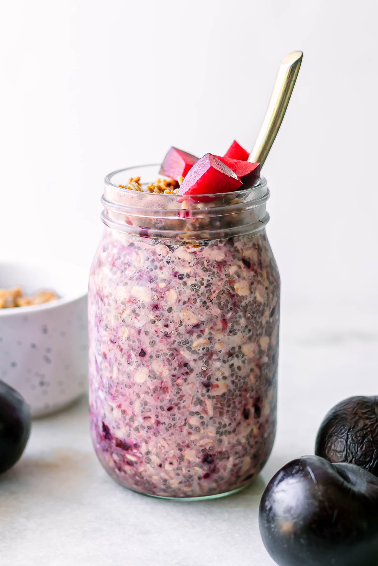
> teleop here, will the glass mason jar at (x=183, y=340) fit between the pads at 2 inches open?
nope
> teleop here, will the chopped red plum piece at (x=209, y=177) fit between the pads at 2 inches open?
yep
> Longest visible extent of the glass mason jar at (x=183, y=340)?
5.5 inches
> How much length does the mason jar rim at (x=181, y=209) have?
2.7 inches
